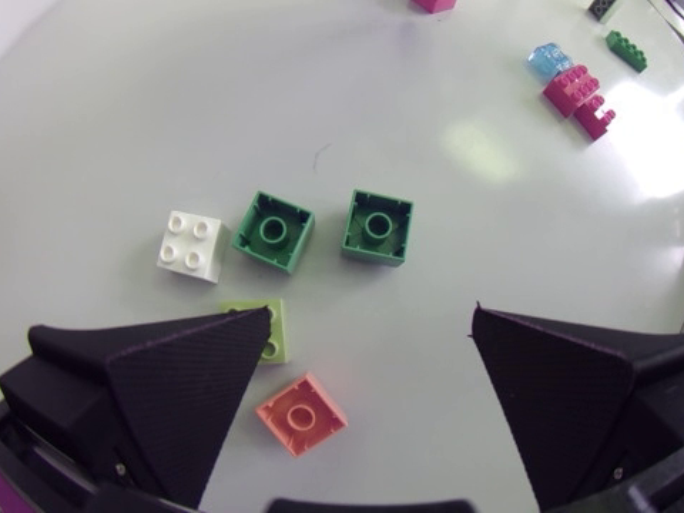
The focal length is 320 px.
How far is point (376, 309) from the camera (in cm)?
16.9
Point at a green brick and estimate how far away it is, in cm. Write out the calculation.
Position in the image: (375, 240)
Endpoints: (347, 222), (407, 234)
Size in pixels = sqrt((407 - 347)^2 + (234 - 222)^2) = 61 px
Real size ≈ 3.2 cm
Distance = focal length * real size / size in pixels = 320 * 3.2 / 61 = 16.8 cm
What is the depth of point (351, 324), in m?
0.17
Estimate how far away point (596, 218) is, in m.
0.20
